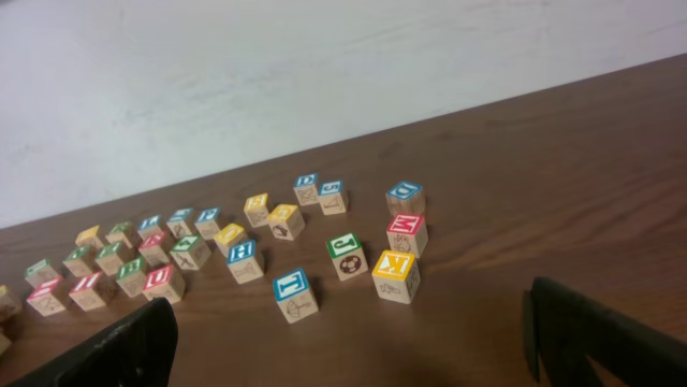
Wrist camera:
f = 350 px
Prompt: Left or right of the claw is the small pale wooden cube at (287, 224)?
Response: left

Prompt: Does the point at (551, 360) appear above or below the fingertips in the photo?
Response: below

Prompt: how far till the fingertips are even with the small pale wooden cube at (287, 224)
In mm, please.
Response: 281 millimetres

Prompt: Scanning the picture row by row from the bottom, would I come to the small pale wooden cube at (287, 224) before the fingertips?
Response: no

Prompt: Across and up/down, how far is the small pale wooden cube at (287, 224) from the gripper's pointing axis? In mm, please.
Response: 64 millimetres left and 131 millimetres down

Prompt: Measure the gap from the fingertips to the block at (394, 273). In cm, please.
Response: 20.2 centimetres

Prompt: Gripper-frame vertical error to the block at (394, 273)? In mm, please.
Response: 110 millimetres down

